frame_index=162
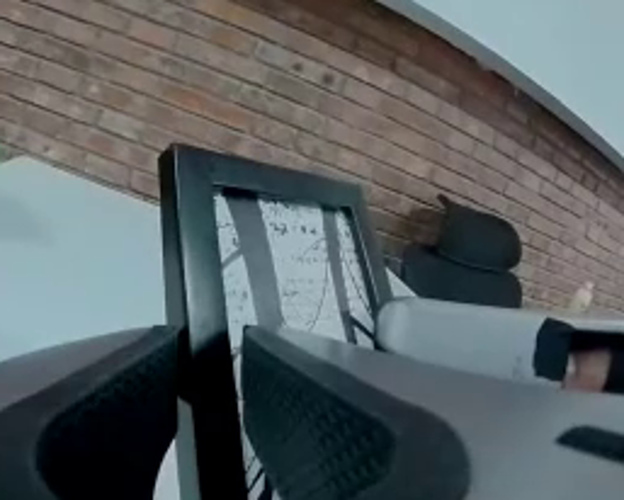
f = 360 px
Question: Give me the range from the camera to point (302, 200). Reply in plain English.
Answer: 151 mm.

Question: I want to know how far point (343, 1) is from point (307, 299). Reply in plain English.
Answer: About 881 mm, straight-line.

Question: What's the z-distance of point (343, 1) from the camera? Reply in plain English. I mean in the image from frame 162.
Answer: 775 mm, roughly.

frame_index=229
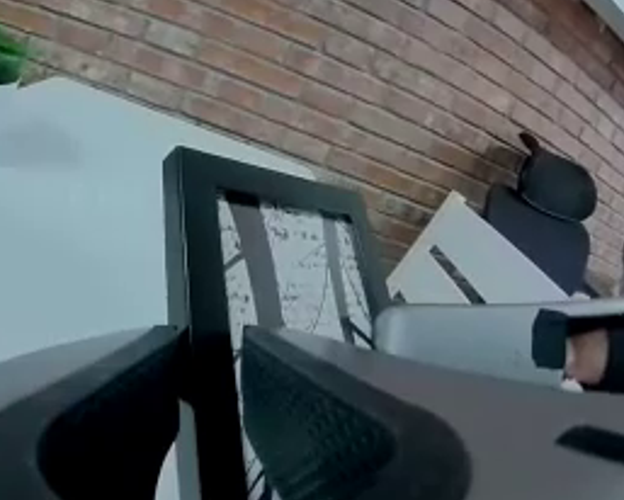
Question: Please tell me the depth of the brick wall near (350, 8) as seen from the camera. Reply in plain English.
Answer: 651 mm, roughly.

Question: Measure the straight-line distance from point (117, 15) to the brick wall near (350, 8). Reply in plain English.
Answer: It comes to 480 mm.

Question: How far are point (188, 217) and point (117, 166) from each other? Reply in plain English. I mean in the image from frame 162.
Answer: My estimate is 774 mm.

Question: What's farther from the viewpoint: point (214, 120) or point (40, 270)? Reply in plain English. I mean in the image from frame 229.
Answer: That would be point (214, 120).

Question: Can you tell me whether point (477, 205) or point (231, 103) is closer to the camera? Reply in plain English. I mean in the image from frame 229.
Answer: Looks like point (231, 103).

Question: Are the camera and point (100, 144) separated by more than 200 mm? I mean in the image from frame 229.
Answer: yes

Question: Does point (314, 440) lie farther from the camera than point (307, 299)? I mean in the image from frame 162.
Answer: no

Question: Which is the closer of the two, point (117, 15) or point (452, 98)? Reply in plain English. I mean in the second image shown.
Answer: I'd say point (117, 15).

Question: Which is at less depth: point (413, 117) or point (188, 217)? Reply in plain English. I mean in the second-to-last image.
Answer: The nearer one is point (188, 217).

